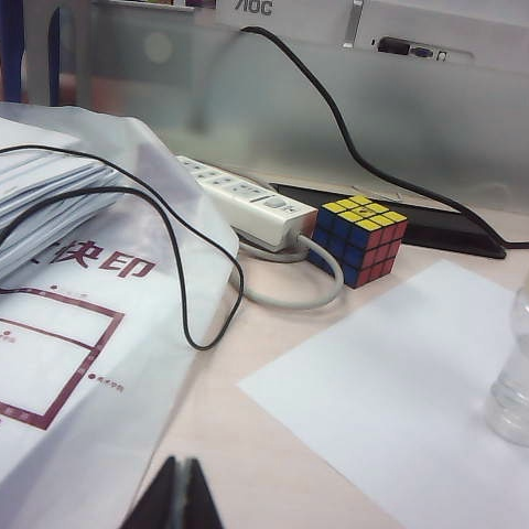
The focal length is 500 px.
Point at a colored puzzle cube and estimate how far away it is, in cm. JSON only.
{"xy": [357, 228], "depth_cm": 42.3}
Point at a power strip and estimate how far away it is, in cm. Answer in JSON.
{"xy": [271, 219], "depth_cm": 44.9}
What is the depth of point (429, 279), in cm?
47.4
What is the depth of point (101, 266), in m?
0.364
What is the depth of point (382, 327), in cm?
39.7
